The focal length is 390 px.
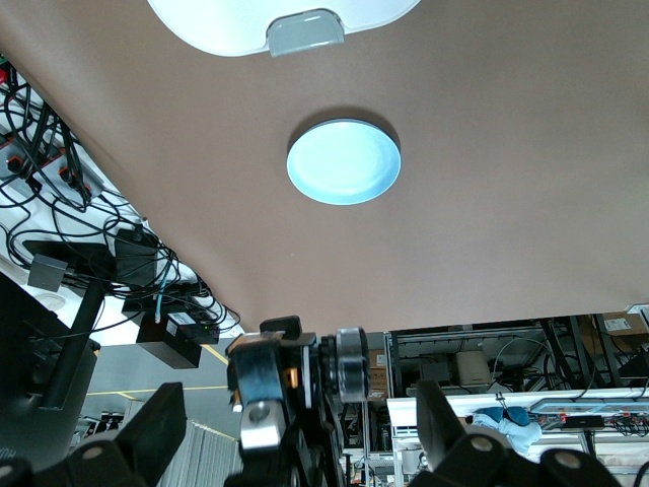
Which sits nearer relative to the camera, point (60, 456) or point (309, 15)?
point (309, 15)

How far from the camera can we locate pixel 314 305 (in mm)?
1125

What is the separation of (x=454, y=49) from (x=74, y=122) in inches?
22.28

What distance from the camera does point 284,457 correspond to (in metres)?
0.221

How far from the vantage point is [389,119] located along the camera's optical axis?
59.4 centimetres

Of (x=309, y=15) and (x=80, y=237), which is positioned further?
(x=80, y=237)

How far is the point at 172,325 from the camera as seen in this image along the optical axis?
1111mm

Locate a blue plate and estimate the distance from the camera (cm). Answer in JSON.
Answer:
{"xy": [343, 162], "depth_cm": 66.4}

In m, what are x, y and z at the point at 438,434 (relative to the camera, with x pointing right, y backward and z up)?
(0.034, -0.118, -0.058)

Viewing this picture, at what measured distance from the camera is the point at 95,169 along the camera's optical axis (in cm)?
69.3

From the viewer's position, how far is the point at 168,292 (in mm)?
1015

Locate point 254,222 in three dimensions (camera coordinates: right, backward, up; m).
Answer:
(-0.149, -0.805, 0.046)

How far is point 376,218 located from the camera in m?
0.795

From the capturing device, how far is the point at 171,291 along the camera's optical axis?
1019 mm

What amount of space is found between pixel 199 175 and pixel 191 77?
0.636 ft

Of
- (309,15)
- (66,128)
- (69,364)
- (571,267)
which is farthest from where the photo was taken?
(571,267)

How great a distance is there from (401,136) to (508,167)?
210 mm

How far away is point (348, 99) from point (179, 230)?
1.531 feet
